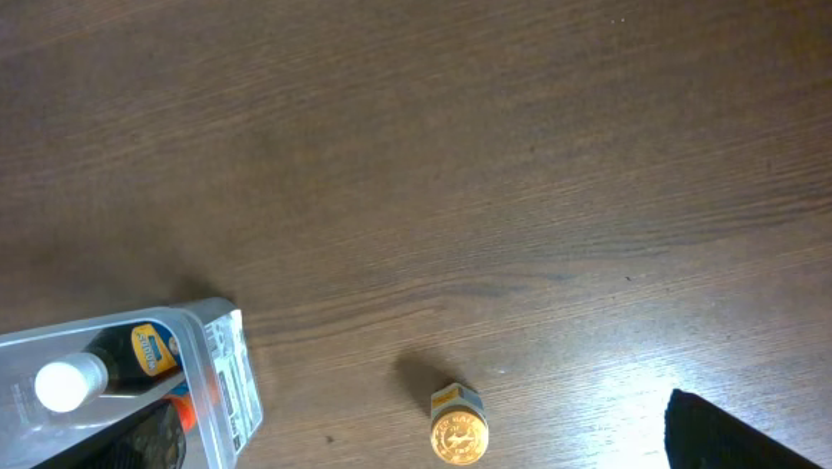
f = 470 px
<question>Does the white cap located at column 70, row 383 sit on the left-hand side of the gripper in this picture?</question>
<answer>Yes</answer>
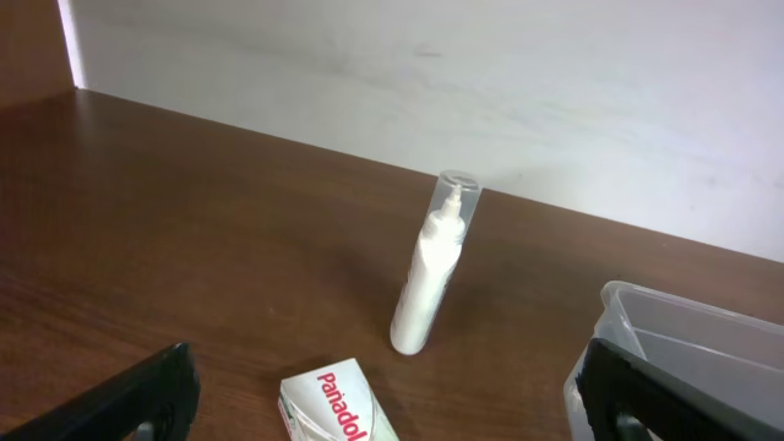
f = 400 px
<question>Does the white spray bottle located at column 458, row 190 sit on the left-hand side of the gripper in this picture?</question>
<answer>No</answer>
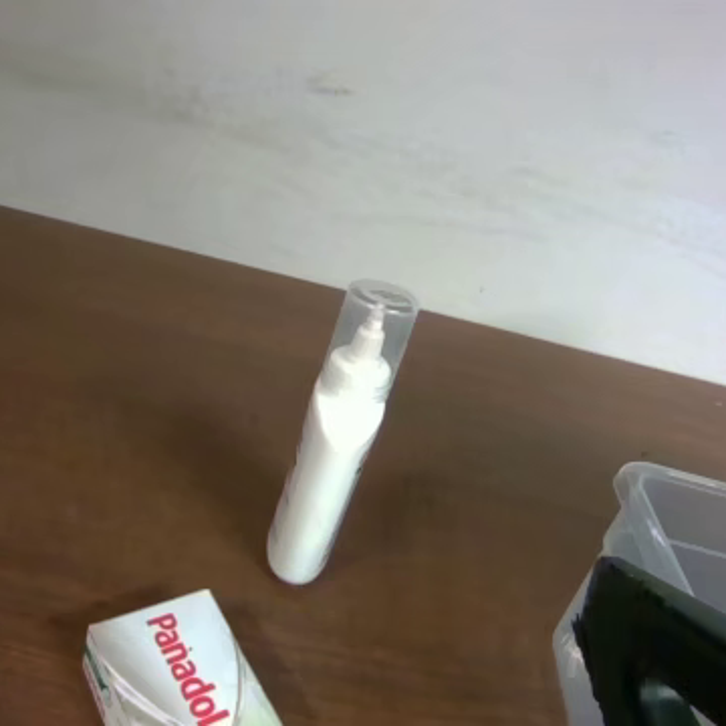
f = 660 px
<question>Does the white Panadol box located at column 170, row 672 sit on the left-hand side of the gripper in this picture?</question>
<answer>Yes</answer>
